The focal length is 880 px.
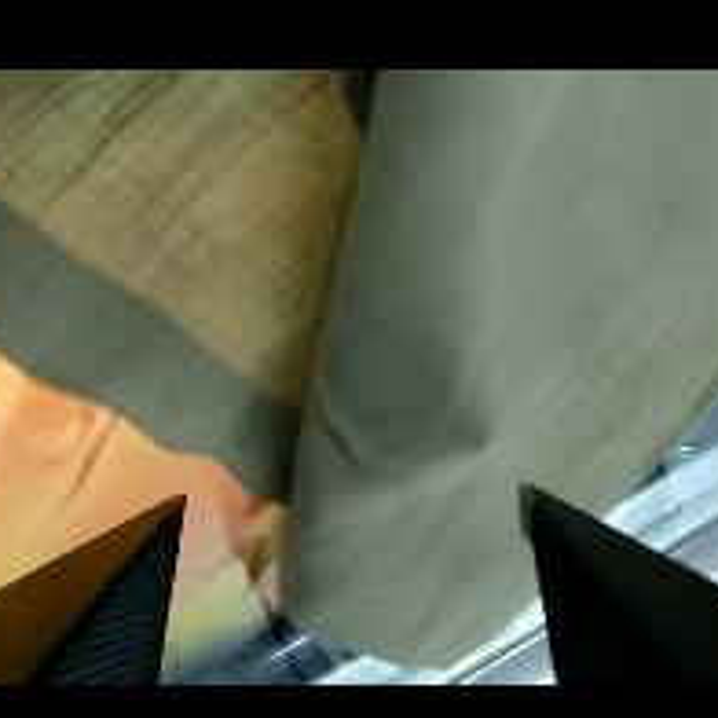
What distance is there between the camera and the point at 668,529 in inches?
10.68

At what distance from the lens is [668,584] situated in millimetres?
91

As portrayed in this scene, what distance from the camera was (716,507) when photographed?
276 millimetres

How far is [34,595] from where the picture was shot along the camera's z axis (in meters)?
0.09

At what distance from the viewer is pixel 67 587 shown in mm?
88

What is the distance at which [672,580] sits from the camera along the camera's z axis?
9.1 cm

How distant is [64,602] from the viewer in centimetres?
8.4
